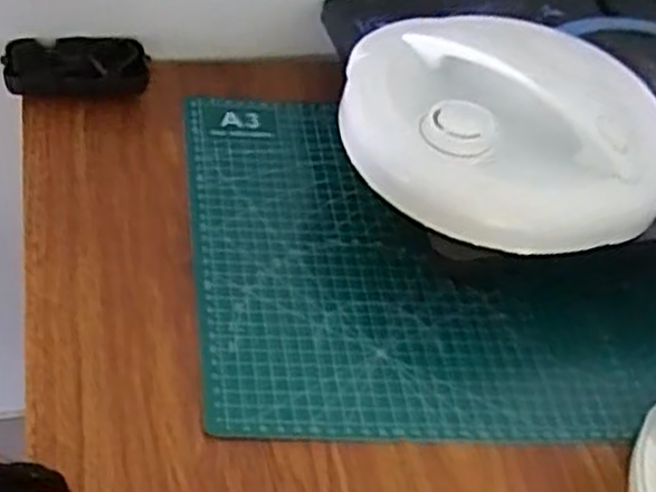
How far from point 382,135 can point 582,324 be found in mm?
187

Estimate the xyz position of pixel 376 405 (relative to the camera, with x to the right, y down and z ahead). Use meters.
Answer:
(0.027, 0.096, 0.509)

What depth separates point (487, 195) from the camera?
0.531 meters

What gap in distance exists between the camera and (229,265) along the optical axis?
0.559 meters

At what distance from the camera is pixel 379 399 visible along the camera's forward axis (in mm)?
513

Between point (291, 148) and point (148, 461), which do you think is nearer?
point (148, 461)

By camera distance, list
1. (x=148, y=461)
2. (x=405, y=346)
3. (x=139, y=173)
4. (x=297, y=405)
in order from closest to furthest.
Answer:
(x=148, y=461) < (x=297, y=405) < (x=405, y=346) < (x=139, y=173)

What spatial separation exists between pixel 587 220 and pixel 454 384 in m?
0.123

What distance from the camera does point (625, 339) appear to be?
1.931 feet

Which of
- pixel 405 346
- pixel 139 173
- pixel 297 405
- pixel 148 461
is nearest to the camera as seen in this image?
pixel 148 461

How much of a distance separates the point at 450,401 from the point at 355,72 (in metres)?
0.232

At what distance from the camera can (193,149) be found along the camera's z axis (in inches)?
24.90

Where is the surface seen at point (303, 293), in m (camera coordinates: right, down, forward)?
(-0.018, 0.032, 0.555)

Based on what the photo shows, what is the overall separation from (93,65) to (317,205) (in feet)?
0.717

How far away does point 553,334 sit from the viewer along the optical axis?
0.587 metres

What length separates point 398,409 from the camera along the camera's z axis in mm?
511

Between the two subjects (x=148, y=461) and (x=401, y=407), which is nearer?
(x=148, y=461)

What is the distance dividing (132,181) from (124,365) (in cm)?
16.7

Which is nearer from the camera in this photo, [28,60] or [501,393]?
[501,393]

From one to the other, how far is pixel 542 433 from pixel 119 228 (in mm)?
301

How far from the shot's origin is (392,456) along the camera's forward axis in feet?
1.606

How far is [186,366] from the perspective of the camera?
51.0 centimetres

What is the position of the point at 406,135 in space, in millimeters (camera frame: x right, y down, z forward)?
(45, -67, 537)
